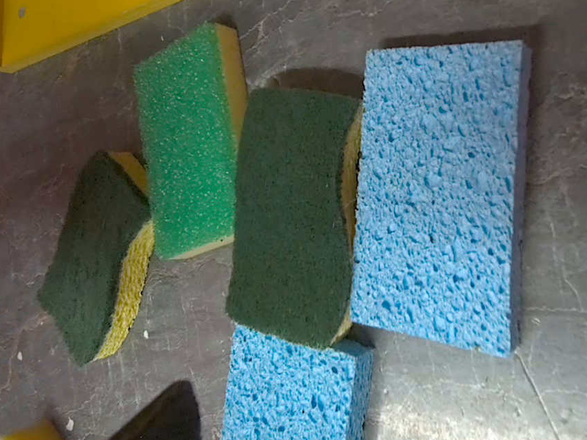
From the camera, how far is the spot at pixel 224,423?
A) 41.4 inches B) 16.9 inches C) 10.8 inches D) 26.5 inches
C
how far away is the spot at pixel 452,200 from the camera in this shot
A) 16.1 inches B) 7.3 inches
B
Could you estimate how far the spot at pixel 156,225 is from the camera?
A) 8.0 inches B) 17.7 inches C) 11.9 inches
C
